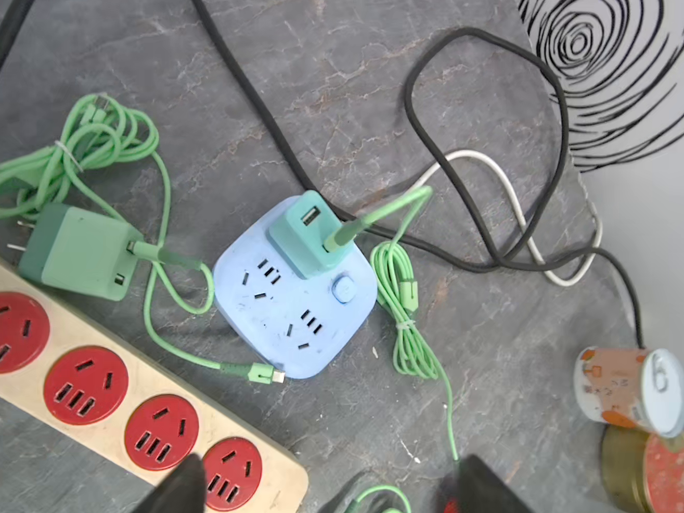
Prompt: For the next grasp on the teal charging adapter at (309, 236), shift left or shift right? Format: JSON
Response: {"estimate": "left"}

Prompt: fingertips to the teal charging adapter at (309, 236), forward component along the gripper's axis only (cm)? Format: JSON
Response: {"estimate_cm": 11.5}

